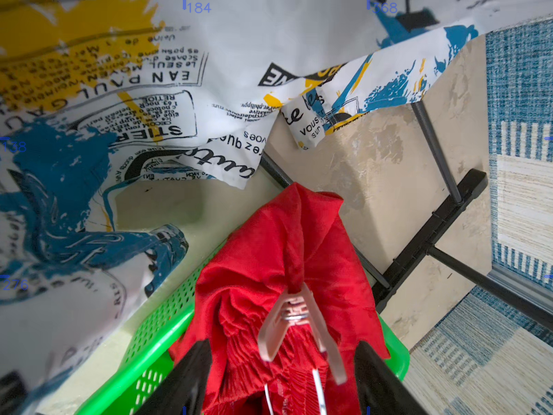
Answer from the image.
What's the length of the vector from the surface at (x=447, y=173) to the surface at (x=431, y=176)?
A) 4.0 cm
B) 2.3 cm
B)
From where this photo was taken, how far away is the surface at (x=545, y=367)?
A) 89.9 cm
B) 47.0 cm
B)
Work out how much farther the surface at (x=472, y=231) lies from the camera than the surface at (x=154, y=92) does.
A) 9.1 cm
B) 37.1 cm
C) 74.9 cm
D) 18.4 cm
B)
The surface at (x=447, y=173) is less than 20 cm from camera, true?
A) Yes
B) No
B)
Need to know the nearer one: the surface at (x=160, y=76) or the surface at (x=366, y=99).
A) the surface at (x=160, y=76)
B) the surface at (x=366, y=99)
A)
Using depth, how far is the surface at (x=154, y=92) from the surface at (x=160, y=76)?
1.2 cm.
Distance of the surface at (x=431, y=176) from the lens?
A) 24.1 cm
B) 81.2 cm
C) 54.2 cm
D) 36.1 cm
D)
